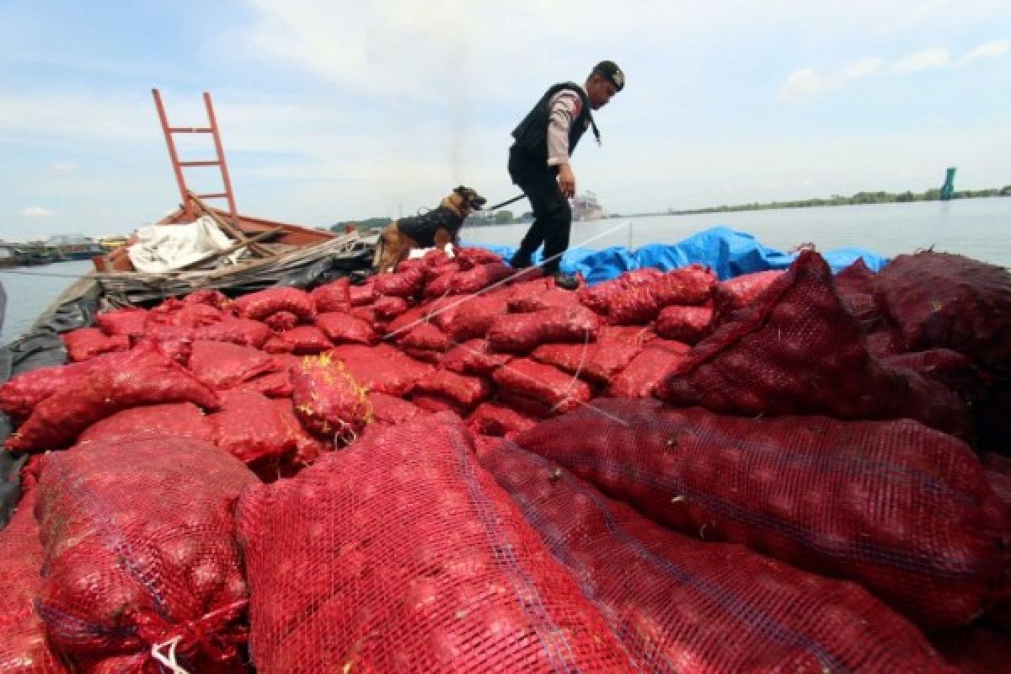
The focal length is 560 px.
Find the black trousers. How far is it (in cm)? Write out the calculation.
Pixel: (542, 207)
Edges: (515, 146), (557, 270)
Apparent size = sqrt((557 - 515)^2 + (270 - 146)^2) = 131 px
Actual size: about 94.5 cm
Distance from the camera = focal length * actual size / apparent size = 560 * 94.5 / 131 = 404.0 cm
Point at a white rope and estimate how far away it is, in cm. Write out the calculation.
Pixel: (502, 281)
Edges: (383, 338), (630, 221)
Apparent size = sqrt((630 - 383)^2 + (338 - 221)^2) = 273 px
Actual size: about 178.3 cm
Distance from the camera = focal length * actual size / apparent size = 560 * 178.3 / 273 = 365.7 cm
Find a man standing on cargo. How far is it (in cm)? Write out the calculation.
Pixel: (553, 162)
Edges: (529, 264), (601, 61)
Apparent size = sqrt((601 - 529)^2 + (264 - 61)^2) = 215 px
Actual size: about 149.2 cm
Distance from the camera = focal length * actual size / apparent size = 560 * 149.2 / 215 = 388.6 cm
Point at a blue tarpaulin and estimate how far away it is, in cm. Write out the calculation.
Pixel: (697, 251)
Edges: (478, 244), (881, 257)
Apparent size = sqrt((881 - 478)^2 + (257 - 244)^2) = 403 px
Actual size: about 323.8 cm
Distance from the camera = focal length * actual size / apparent size = 560 * 323.8 / 403 = 449.9 cm
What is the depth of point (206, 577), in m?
1.577
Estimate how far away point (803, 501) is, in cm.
163.8
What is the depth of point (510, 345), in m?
2.919
